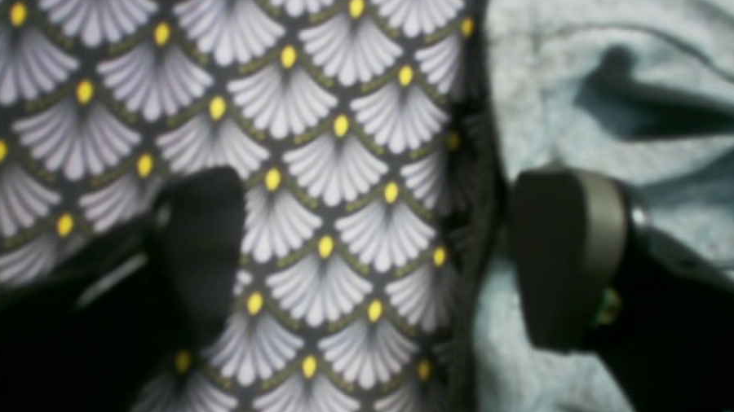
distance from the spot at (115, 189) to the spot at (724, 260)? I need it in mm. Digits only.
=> 216
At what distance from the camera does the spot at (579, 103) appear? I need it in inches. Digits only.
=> 5.9
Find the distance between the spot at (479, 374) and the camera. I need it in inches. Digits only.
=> 5.3
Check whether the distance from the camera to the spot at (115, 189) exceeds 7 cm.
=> Yes.
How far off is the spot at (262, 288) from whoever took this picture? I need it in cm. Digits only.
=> 13.8
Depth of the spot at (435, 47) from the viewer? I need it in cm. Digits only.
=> 14.8
